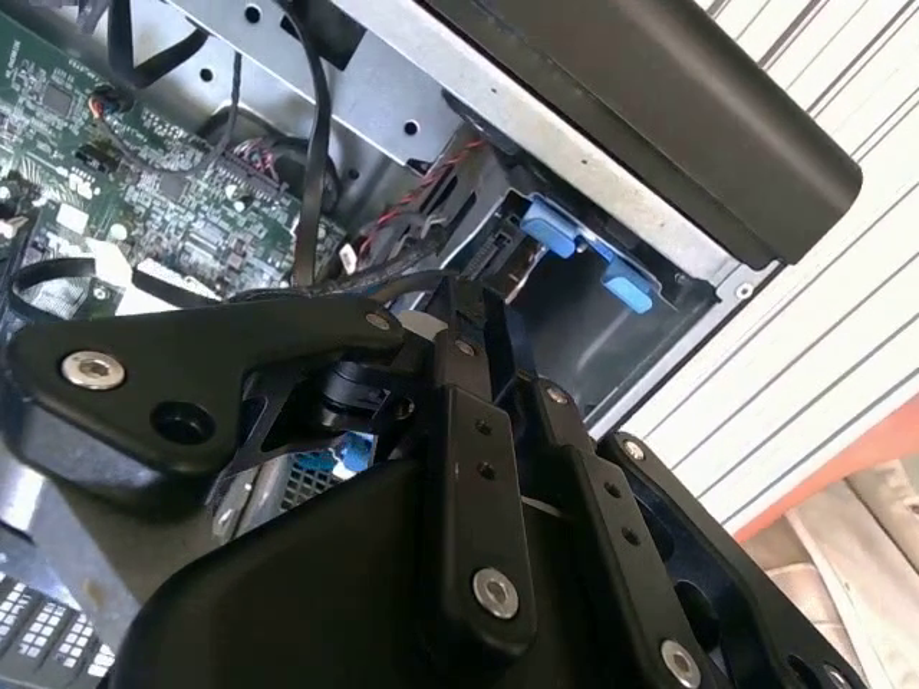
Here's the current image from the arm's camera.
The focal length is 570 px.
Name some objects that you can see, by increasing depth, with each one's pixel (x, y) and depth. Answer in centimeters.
1. black cable: [26, 277]; 17.5 cm
2. black cable: [180, 297]; 19.0 cm
3. black cable: [306, 230]; 20.4 cm
4. red wire: [435, 174]; 21.5 cm
5. black cable: [145, 73]; 22.5 cm
6. black cable: [223, 144]; 27.5 cm
7. green circuit board: [226, 227]; 29.4 cm

